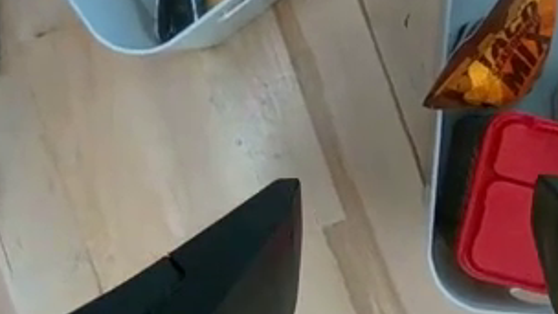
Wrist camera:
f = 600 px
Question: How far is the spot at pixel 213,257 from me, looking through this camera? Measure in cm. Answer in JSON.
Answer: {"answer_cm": 7.6}

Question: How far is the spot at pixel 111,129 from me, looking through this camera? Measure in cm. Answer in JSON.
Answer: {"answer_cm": 32.6}

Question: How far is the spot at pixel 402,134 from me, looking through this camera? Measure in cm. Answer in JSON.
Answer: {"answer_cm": 30.6}

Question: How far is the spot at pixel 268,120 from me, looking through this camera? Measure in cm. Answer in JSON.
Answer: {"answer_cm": 31.5}

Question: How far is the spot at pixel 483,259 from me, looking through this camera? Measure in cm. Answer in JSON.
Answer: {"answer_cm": 22.2}

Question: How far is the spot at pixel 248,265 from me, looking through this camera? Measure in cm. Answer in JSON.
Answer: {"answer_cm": 7.6}

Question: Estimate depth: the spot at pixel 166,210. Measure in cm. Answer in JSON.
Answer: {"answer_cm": 32.5}

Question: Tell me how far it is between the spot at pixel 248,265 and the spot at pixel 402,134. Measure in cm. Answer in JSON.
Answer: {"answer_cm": 24.1}

